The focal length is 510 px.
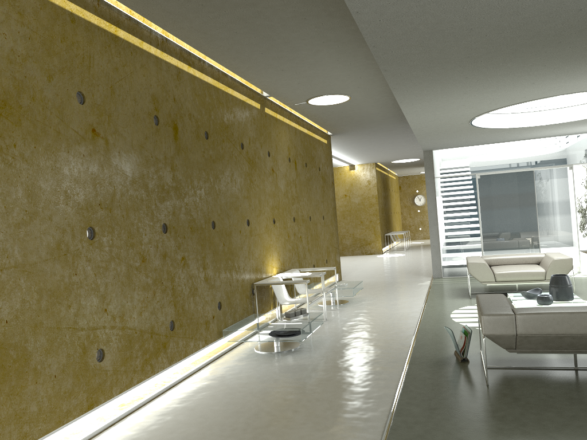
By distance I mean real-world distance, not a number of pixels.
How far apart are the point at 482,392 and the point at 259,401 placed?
1.74m

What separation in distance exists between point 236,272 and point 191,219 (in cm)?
121

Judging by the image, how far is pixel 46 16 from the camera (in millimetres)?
3470

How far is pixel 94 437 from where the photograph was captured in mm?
3605

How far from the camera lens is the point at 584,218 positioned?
12.1 m

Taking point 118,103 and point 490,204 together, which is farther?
point 490,204

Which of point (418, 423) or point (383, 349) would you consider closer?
point (418, 423)

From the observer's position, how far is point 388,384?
167 inches

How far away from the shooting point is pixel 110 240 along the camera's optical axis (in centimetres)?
394

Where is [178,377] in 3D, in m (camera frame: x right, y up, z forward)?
(-1.08, -1.48, 4.79)

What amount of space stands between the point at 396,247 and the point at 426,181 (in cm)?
1089

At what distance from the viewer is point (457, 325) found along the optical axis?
20.4 feet

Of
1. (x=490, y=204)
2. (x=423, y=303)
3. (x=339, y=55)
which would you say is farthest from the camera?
(x=490, y=204)

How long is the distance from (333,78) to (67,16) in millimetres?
3854

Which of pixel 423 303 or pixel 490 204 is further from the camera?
pixel 490 204

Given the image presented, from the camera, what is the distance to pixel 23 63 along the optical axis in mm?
3248

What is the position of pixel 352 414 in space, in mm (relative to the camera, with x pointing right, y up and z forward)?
(428, -1404, 3668)

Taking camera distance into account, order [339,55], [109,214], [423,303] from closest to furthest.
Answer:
[109,214]
[339,55]
[423,303]

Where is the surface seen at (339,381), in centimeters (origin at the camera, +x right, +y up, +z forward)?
(40, -141, 444)

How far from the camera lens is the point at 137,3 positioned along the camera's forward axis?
415 centimetres

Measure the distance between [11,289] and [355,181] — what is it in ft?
52.5

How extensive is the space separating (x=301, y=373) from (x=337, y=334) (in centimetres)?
154

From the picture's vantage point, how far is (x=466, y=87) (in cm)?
539
